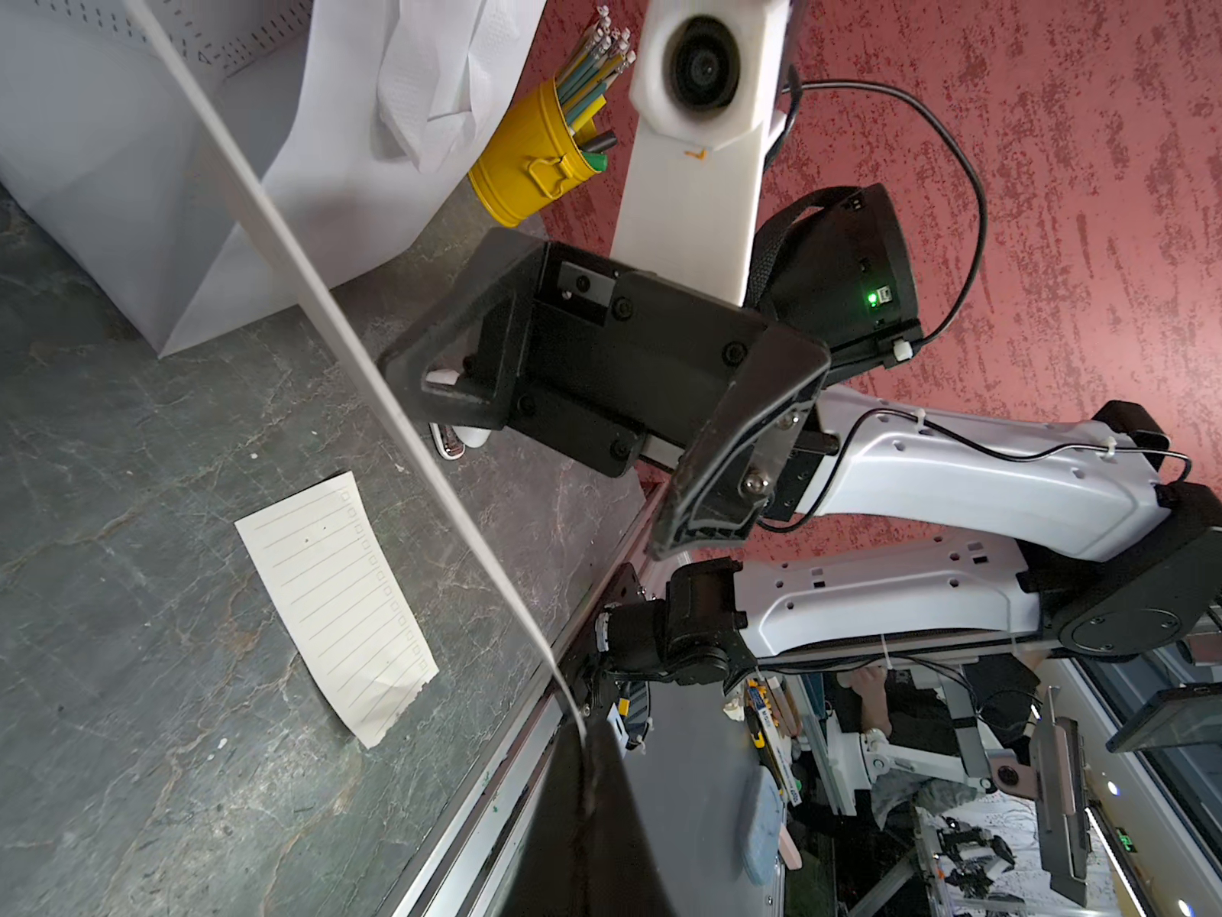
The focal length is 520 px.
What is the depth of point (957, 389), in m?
0.618
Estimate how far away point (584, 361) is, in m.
0.189
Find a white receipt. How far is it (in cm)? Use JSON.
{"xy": [313, 545], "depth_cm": 28.5}
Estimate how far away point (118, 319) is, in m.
0.234
